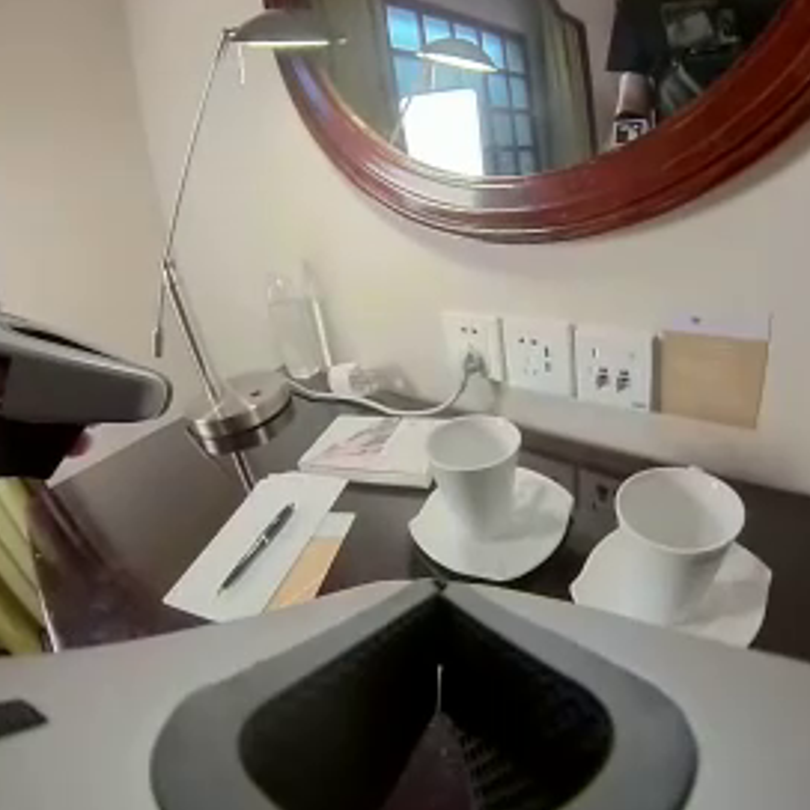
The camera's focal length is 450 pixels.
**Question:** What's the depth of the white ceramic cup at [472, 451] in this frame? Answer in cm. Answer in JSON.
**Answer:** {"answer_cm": 41.0}

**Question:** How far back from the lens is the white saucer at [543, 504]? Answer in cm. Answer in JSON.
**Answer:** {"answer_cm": 41.6}

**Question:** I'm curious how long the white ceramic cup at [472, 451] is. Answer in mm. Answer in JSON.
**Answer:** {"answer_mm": 105}

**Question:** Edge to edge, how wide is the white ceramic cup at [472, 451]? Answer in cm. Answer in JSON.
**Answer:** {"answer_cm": 6.2}

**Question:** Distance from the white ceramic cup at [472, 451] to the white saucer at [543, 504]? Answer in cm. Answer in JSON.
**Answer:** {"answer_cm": 9.0}

